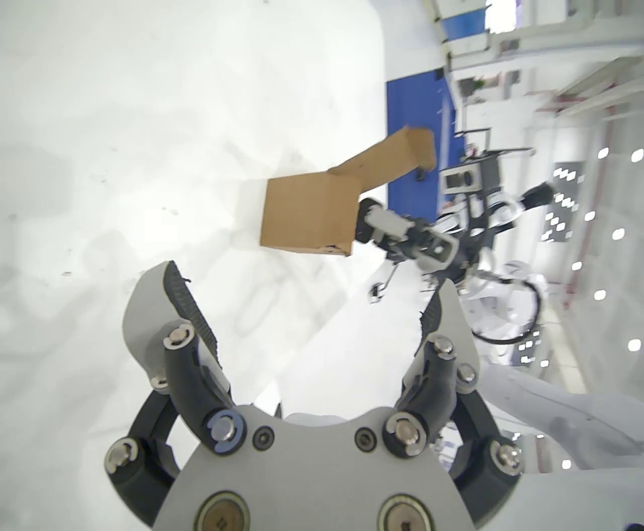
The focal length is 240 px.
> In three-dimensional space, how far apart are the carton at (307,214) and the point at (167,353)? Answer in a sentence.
The carton at (307,214) and the point at (167,353) are 203 mm apart.
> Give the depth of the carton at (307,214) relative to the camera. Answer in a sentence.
Seen from the camera, the carton at (307,214) lies at a depth of 252 mm.
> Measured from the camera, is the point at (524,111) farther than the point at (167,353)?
Yes
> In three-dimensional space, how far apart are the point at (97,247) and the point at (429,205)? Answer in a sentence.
The point at (97,247) and the point at (429,205) sit about 741 mm from each other.
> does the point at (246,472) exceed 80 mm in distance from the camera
No
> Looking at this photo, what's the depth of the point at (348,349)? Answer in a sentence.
Looking through the camera, the point at (348,349) is about 2452 mm away.
